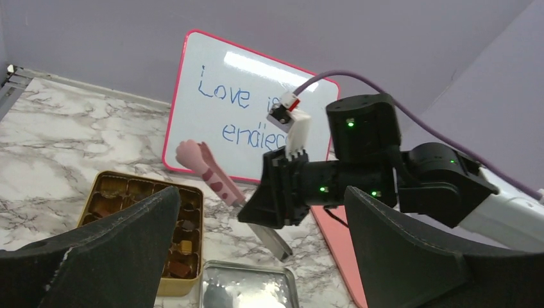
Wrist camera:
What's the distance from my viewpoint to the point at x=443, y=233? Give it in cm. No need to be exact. Roughly 9 cm
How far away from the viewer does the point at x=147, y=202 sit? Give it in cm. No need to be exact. Roughly 12 cm
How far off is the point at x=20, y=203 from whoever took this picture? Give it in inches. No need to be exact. Roughly 17 in
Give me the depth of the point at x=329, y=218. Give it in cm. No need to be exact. Roughly 73 cm
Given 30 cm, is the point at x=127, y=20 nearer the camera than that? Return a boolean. False
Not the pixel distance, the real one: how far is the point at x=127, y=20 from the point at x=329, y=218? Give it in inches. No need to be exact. Roughly 26 in
